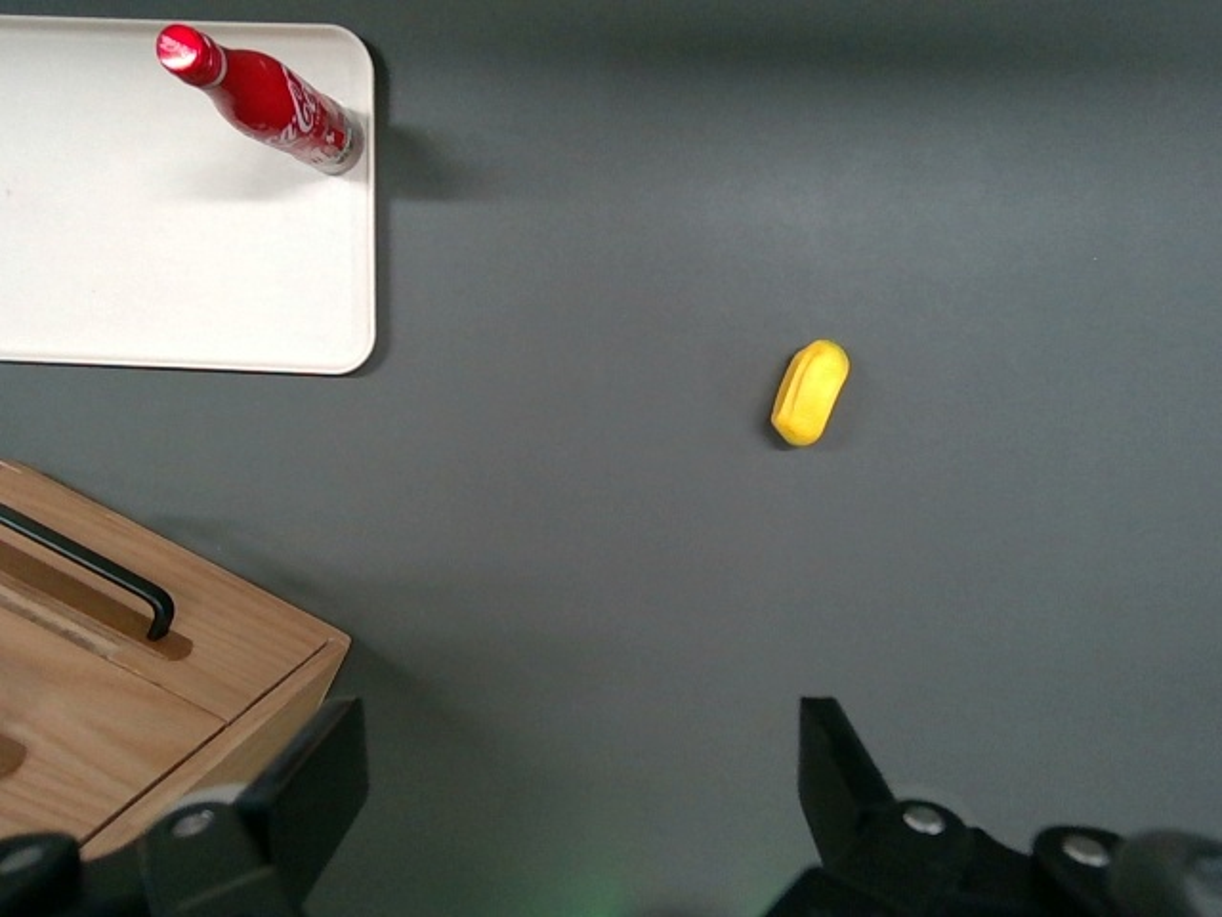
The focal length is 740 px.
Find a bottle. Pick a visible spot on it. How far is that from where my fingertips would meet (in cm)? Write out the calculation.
Where the fingertips would meet: at (573, 712), depth ≈ 15.5 cm
Bottle: at (256, 98), depth ≈ 44.7 cm
Ahead = object depth - fingertip depth = 44.7 - 15.5 = 29.2 cm
Right of the fingertips ≈ -21.3 cm
Down from the fingertips ≈ -27.5 cm
Total distance = √(ahead² + right² + down²) = √(29.2² + (-21.3)² + (-27.5)²) = 45.4 cm
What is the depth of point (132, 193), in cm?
59.1
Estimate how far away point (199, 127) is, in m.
0.581
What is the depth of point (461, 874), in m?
0.670
